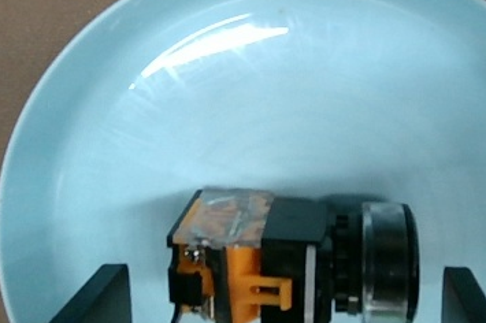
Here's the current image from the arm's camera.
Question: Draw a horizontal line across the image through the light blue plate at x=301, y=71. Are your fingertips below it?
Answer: Yes.

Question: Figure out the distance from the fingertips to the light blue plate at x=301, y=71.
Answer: That's about 7.0 centimetres.

